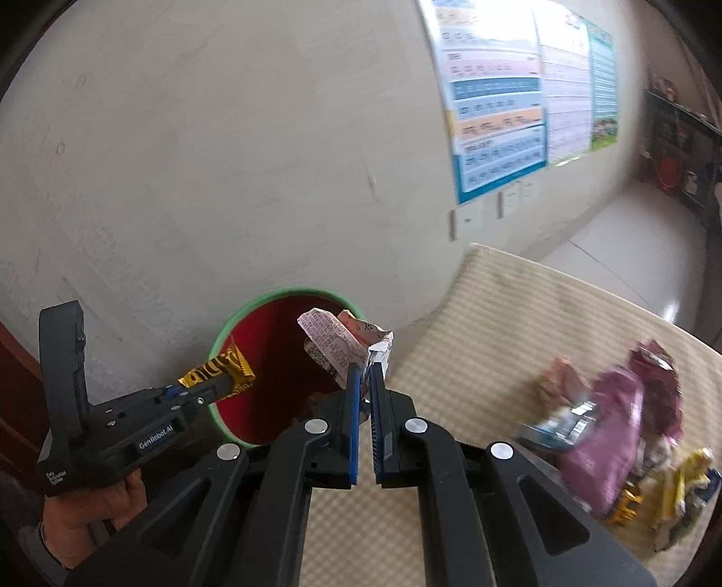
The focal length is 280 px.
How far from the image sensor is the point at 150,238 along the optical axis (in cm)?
34.8

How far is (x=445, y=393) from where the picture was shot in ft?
0.894

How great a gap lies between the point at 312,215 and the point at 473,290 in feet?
0.971

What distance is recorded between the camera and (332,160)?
414mm

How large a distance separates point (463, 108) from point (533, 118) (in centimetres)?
27.5

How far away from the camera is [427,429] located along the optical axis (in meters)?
0.076

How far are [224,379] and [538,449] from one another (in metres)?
0.265

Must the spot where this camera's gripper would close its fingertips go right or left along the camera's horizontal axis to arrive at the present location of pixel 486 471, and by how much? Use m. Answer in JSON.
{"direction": "right", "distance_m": 0.033}

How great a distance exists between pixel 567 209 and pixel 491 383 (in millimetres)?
985

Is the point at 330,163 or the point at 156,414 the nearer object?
the point at 156,414

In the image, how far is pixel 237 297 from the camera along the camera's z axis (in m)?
0.495

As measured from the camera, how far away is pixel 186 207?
353mm

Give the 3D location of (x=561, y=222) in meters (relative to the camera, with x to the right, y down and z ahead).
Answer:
(0.785, -0.323, 0.848)

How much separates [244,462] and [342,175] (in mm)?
461

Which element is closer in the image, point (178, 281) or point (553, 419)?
point (553, 419)

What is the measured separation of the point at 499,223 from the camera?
688mm

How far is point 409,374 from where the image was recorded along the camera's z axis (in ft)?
0.978

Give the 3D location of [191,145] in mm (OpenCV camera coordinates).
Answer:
(-248, -232, 297)

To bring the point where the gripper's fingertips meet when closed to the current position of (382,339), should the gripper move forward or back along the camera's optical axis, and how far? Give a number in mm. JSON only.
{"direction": "forward", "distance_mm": 34}

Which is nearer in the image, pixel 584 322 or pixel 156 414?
pixel 156 414

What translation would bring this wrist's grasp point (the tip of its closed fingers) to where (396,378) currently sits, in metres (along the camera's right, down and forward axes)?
(0.038, 0.046, 0.171)

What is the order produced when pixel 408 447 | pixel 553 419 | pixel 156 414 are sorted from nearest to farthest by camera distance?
pixel 408 447 → pixel 156 414 → pixel 553 419

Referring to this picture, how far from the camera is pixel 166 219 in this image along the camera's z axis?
0.346 metres

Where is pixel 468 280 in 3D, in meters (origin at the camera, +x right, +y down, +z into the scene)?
(0.147, -0.033, 0.362)

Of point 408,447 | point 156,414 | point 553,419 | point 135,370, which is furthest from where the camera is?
point 135,370

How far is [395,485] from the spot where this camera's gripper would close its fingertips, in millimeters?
64

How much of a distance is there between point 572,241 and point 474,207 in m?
0.695
